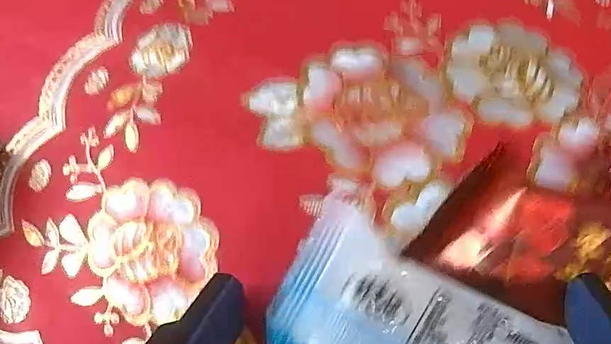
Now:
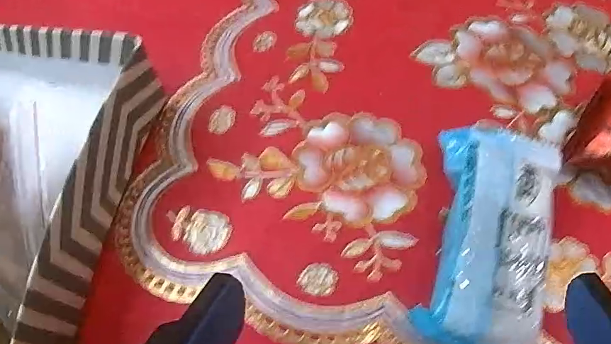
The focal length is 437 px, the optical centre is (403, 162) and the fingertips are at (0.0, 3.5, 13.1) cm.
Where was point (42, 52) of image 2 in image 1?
out of view
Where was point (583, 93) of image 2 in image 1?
[476, 158]
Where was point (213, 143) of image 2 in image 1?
[29, 203]
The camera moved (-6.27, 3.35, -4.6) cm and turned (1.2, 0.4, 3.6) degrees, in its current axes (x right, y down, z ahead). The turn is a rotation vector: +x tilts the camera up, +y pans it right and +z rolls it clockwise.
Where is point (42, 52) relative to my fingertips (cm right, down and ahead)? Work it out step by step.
Match in image 1: out of view, so can't triangulate
Depth by eye ~ 14.2 cm
Right of the camera ~ -16.3 cm
Down from the camera ~ -4.9 cm
From the fingertips = (right, down, depth) - fingertips = (-16.3, -4.9, 14.2) - (0.0, 3.5, 13.1) = (-16.3, -8.4, 1.1) cm
If I closed now, would that point be between the fingertips? no
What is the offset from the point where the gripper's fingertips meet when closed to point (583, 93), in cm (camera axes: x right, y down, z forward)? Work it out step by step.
Match in image 1: (476, 158)
Lens distortion: too large to triangulate
Depth by eye ~ 19.7 cm
Right of the camera ~ 8.8 cm
Down from the camera ~ -3.3 cm
From the fingertips = (right, down, depth) - fingertips = (8.8, -3.3, 19.7) - (0.0, 3.5, 13.1) = (8.8, -6.8, 6.6) cm
If I closed now, would that point be between the fingertips? no
